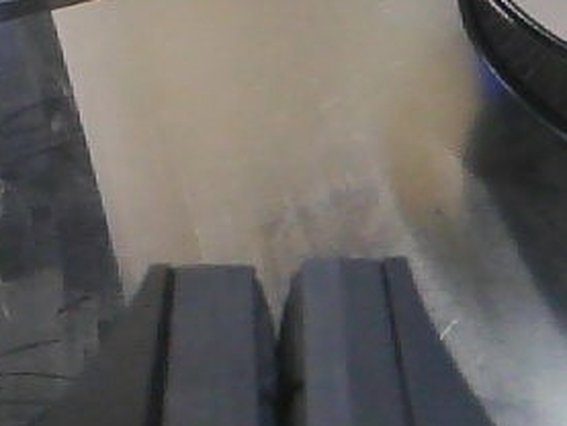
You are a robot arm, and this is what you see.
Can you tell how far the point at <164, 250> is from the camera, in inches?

Somewhere near 13 in.

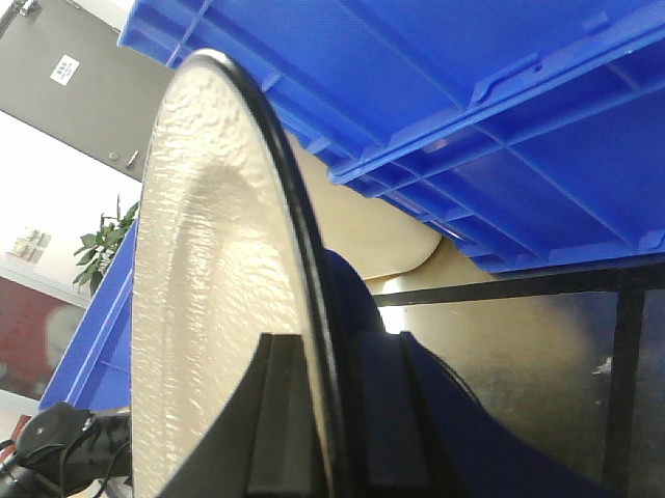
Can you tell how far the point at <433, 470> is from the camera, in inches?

Somewhere near 3 in.

